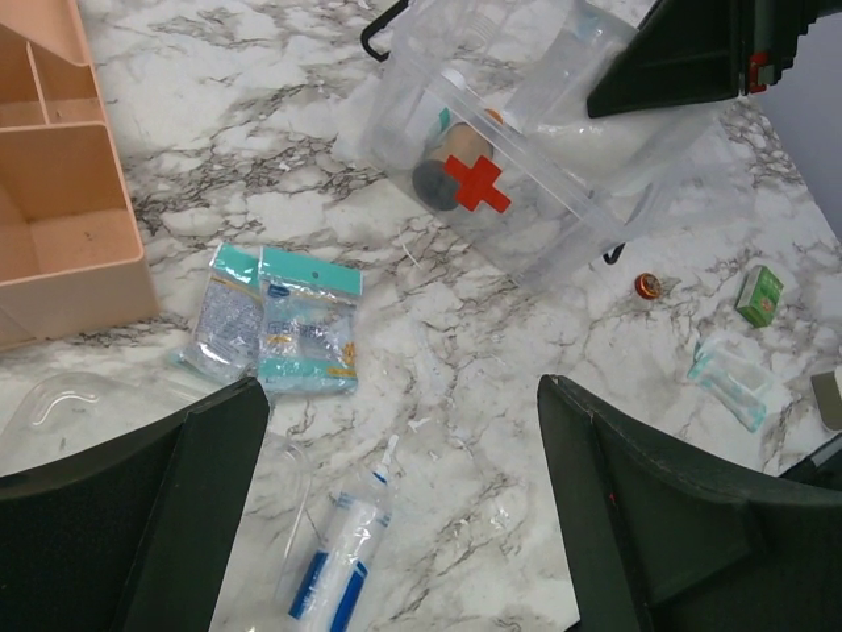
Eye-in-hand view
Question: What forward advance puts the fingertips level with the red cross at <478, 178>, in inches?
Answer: 9.1 inches more.

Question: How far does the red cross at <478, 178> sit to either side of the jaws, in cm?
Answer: Best guess: 4.6 centimeters right.

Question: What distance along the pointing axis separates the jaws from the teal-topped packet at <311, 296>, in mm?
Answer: The teal-topped packet at <311, 296> is 161 millimeters ahead.

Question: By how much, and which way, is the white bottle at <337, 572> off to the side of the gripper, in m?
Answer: 0.044 meters left, more or less.

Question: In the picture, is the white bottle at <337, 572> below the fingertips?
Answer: Yes.

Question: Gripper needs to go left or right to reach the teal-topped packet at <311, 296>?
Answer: Going by the photo, left.

